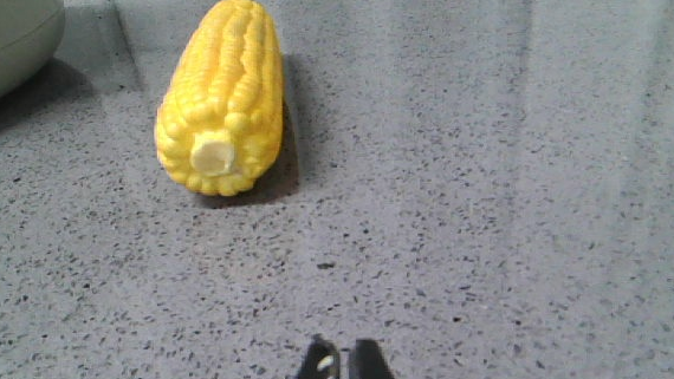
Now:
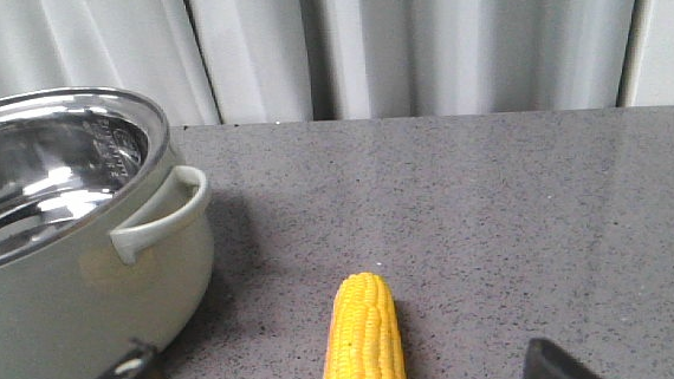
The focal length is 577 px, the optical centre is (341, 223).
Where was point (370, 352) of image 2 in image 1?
[233, 29]
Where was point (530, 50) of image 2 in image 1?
out of view
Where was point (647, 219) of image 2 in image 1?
out of view
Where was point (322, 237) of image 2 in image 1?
hidden
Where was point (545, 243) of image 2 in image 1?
[455, 4]
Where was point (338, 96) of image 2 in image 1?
out of view
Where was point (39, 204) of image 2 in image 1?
out of view
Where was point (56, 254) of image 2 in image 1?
out of view
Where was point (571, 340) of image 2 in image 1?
[481, 59]
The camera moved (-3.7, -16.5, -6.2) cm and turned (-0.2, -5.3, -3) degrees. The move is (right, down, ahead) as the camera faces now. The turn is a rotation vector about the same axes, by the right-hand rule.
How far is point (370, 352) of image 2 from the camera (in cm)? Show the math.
In image 1: (233, 29)
Lens distortion: small
With the camera's turn undone = (233, 29) rotated by (0.2, 5.3, 3) degrees = (298, 25)
Parallax in y = 25 - 352 = -327 px
Pixels from centre = 25 - 223 = -198 px
Depth = (focal length * move down - pixels from centre * move ahead) / parallax = (577 * (-16.5) - (-198) * (-6.2)) / (-327) = (-9520.5 - 1227.6) / (-327) = -10748.1 / (-327) = 32.9 cm
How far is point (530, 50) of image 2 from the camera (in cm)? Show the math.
In image 1: out of view, so can't triangulate
Depth by eye ≈ 62.4 cm
